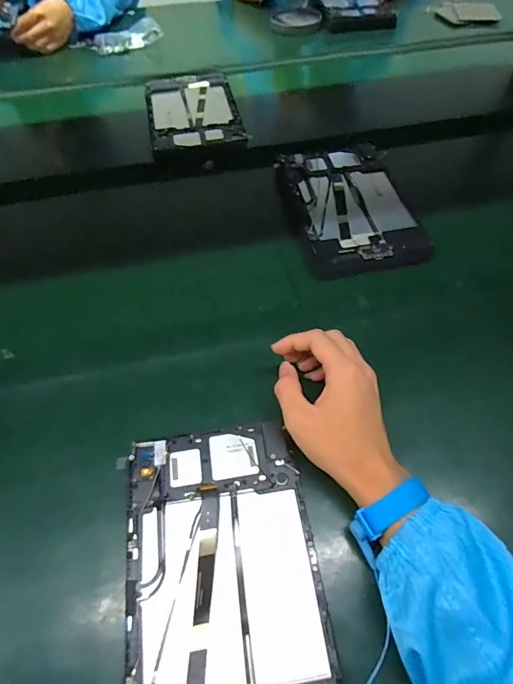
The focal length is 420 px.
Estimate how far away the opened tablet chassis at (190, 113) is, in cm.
72.6
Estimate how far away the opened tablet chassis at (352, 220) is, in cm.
57.6
